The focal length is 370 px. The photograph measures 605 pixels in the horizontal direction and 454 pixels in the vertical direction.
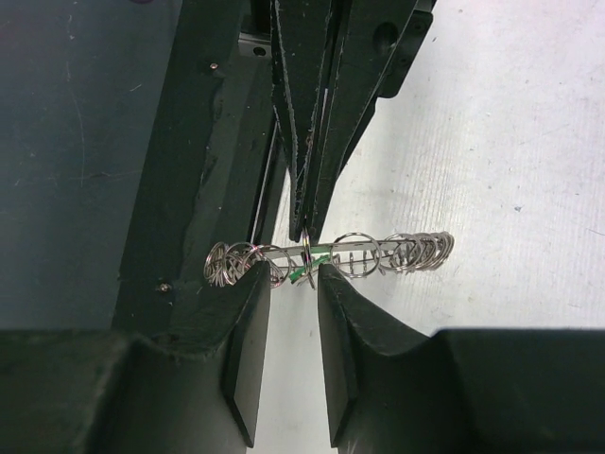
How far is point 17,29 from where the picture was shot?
17.99 inches

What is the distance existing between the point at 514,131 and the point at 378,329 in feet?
1.123

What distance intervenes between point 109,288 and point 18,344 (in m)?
0.409

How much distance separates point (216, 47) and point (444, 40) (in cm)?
24.0

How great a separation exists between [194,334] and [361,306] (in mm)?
43

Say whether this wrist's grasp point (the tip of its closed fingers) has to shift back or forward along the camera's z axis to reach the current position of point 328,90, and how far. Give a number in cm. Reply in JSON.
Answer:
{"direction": "back", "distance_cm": 2.4}

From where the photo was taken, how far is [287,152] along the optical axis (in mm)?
166

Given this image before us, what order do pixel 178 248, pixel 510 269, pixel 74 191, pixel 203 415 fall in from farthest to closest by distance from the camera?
pixel 74 191, pixel 178 248, pixel 510 269, pixel 203 415

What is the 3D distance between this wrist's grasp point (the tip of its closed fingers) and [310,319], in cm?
22.1

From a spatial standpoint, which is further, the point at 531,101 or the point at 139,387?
the point at 531,101

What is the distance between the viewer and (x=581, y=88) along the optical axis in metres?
0.342

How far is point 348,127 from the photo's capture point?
12.9cm

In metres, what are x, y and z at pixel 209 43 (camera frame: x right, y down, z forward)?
(-0.101, -0.202, 0.409)

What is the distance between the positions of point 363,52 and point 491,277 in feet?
0.933

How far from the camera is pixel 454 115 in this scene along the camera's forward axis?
1.175 ft

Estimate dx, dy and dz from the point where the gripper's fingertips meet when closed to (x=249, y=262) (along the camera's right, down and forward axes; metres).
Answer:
(-0.020, -0.002, 0.016)

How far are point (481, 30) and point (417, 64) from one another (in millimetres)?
70

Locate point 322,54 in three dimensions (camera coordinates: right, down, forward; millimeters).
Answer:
(7, -55, 120)

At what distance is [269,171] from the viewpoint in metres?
0.384

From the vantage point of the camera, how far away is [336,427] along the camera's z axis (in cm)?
9.1

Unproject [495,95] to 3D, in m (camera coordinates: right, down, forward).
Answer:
(0.187, -0.125, 0.354)

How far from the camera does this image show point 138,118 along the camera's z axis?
41.4 centimetres

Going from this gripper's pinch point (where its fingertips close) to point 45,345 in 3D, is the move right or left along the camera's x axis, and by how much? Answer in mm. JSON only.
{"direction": "left", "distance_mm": 20}

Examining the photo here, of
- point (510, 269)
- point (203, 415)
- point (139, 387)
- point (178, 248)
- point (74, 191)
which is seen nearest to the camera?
point (139, 387)

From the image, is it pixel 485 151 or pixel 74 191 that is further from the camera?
pixel 74 191

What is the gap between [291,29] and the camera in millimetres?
116

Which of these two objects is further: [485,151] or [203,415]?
[485,151]
